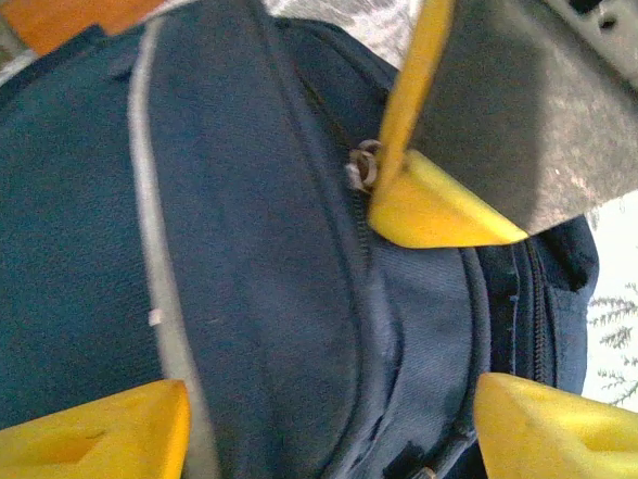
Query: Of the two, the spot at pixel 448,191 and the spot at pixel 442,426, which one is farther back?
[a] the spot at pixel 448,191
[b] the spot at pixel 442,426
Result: b
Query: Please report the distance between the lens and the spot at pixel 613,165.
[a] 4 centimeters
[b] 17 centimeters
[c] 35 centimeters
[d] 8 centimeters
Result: d
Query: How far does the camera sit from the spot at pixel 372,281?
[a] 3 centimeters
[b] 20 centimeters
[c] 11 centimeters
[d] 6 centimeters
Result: c
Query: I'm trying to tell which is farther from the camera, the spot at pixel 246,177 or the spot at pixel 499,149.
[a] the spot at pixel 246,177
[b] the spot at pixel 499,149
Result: a
